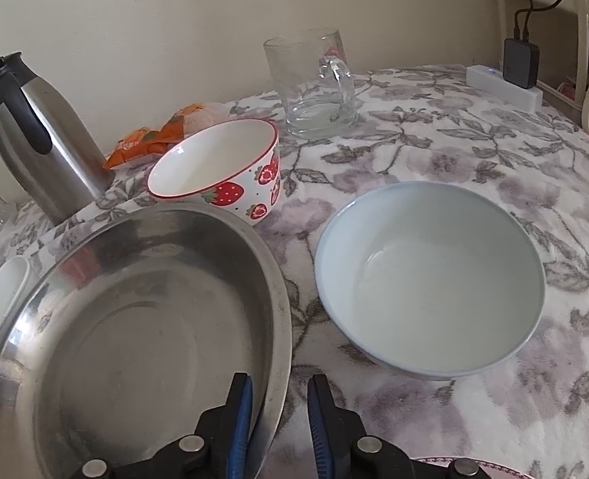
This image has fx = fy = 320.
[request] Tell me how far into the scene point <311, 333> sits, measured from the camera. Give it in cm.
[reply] Approximately 18.3 centimetres
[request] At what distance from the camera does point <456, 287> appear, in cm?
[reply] Approximately 16.1 centimetres
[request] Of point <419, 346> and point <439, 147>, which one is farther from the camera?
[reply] Point <439, 147>
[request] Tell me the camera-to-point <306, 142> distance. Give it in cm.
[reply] Approximately 33.8 centimetres
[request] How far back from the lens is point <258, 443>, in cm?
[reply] Approximately 9.1 centimetres
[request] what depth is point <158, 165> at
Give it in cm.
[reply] Approximately 26.6 centimetres
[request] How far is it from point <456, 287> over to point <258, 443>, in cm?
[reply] Approximately 13.1 centimetres
